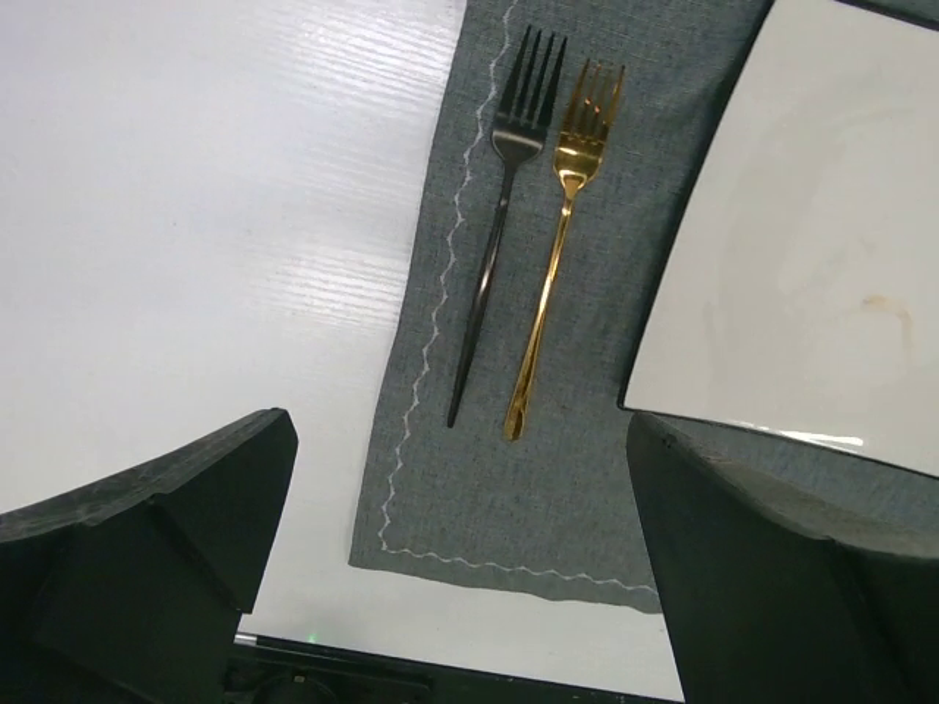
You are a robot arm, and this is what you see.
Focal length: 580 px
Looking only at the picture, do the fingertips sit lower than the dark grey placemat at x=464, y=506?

No.

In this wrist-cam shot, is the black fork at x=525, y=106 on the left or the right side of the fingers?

In this image, the black fork at x=525, y=106 sits on the gripper's right.

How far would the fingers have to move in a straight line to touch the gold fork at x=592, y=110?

The Euclidean distance from the gripper fingertips to the gold fork at x=592, y=110 is 20.0 cm.

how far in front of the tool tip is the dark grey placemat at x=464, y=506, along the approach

Measured along the approach axis, the fingertips are short of the dark grey placemat at x=464, y=506 by 8.1 cm.

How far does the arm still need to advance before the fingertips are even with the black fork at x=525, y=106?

The approach-axis offset between the TCP and the black fork at x=525, y=106 is 19.3 cm.

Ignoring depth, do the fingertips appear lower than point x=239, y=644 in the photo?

No.

